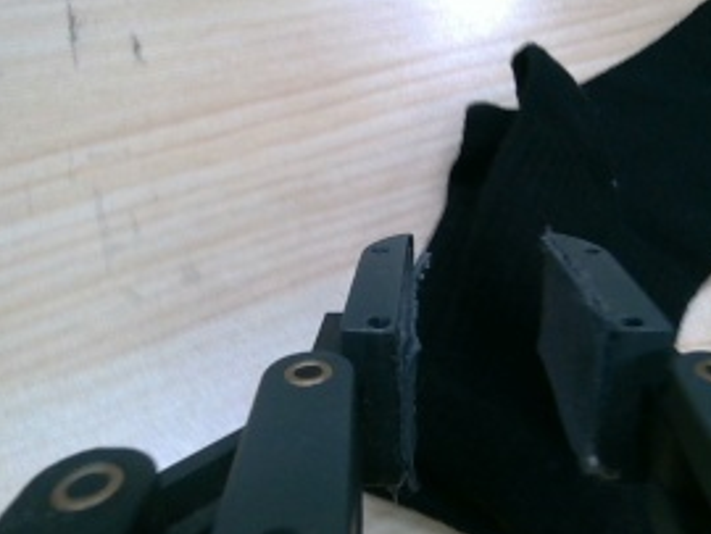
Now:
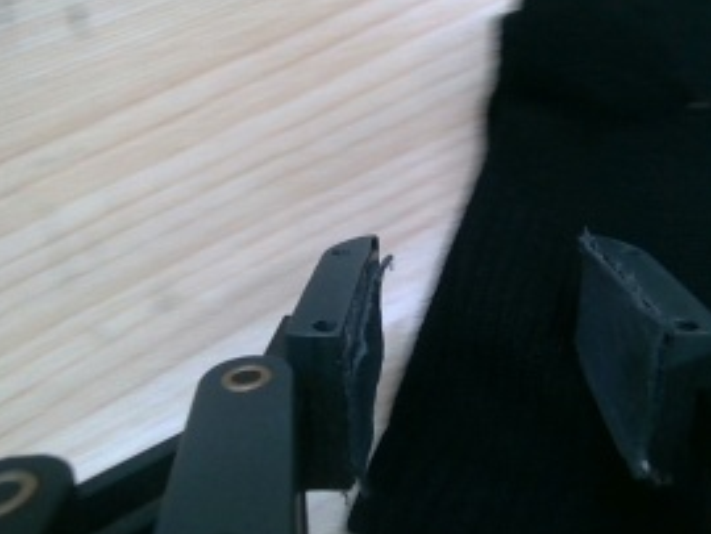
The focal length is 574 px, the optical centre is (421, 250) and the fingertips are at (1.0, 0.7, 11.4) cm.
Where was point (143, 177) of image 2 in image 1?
[182, 179]
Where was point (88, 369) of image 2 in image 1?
[123, 319]
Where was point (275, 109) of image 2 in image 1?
[293, 142]
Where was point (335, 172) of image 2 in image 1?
[338, 197]
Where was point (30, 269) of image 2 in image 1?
[82, 236]
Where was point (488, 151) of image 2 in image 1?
[449, 198]
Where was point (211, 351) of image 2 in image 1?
[226, 317]
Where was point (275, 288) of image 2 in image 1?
[281, 276]
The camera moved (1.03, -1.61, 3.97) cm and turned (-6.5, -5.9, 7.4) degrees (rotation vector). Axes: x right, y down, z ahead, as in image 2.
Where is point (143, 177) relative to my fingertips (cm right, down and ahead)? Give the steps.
Same point in image 1: (182, 179)
Lens distortion: small
Without the rotation = (182, 179) rotated by (6.5, 5.9, -7.4) degrees = (234, 143)
Parallax in x = 234 - 143 = 91 px
Pixels from centre = 234 - 421 = -187 px
Depth = (focal length * move right - pixels from centre * move ahead) / parallax = (574 * 1.03 - (-187) * 3.97) / 91 = (591.22 - (-742.39)) / 91 = 1333.61 / 91 = 14.7 cm
Right of the camera = (x - centre x) * depth / focal length = (143 - 421) * 14.7 / 574 = -7.1 cm
Down from the camera = (y - centre y) * depth / focal length = (177 - 250) * 14.7 / 574 = -1.9 cm
From the fingertips = (right, down, depth) - fingertips = (-7.1, -1.9, 14.7) - (1.0, 0.7, 11.4) = (-8.1, -2.6, 3.3) cm
Between the fingers? no
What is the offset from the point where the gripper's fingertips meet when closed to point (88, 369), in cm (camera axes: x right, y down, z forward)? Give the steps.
Same point in image 1: (123, 319)
Lens distortion: small
Without the rotation = (123, 319) rotated by (6.5, 5.9, -7.4) degrees = (203, 284)
Parallax in x = 203 - 88 = 115 px
Pixels from centre = 203 - 421 = -218 px
Depth = (focal length * move right - pixels from centre * move ahead) / parallax = (574 * 1.03 - (-218) * 3.97) / 115 = (591.22 - (-865.46)) / 115 = 1456.68 / 115 = 12.7 cm
Right of the camera = (x - centre x) * depth / focal length = (88 - 421) * 12.7 / 574 = -7.4 cm
Down from the camera = (y - centre y) * depth / focal length = (369 - 250) * 12.7 / 574 = 2.6 cm
From the fingertips = (right, down, depth) - fingertips = (-7.4, 2.6, 12.7) - (1.0, 0.7, 11.4) = (-8.4, 1.9, 1.3) cm
Between the fingers? no
